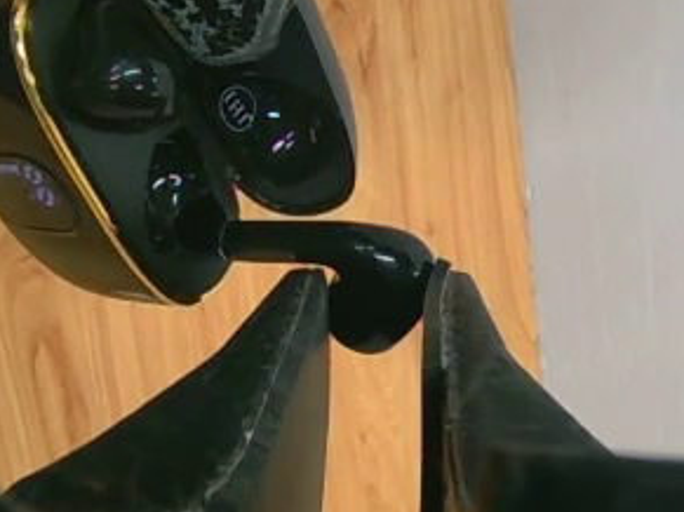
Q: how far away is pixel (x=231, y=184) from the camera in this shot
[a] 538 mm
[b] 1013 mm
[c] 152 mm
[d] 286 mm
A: c
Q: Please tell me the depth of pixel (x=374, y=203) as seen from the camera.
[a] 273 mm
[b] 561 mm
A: b
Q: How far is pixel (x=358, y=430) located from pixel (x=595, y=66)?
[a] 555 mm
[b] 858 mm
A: a
